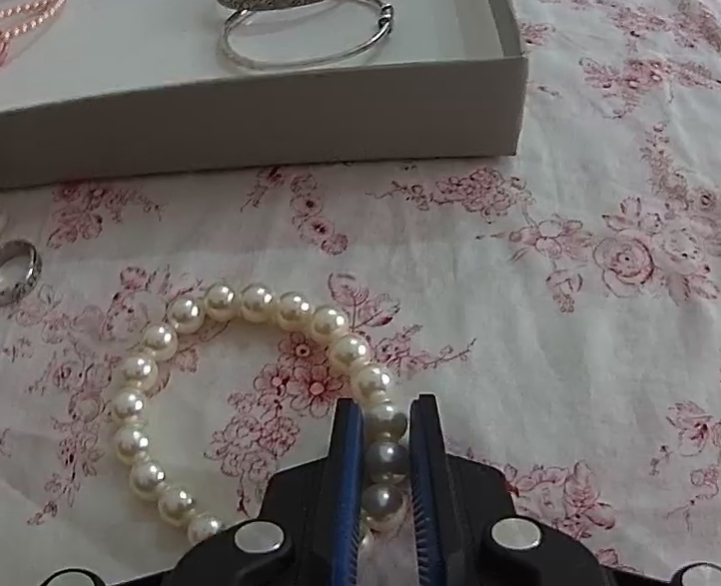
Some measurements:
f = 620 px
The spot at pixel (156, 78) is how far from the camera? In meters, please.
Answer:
0.222 meters
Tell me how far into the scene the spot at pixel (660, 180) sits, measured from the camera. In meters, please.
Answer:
0.170 meters
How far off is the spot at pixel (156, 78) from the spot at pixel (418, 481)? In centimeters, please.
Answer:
19.1 centimeters
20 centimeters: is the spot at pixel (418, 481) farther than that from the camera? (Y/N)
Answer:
N
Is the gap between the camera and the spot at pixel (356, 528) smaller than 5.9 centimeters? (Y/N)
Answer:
N
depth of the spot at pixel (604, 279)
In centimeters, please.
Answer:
15.0 centimeters
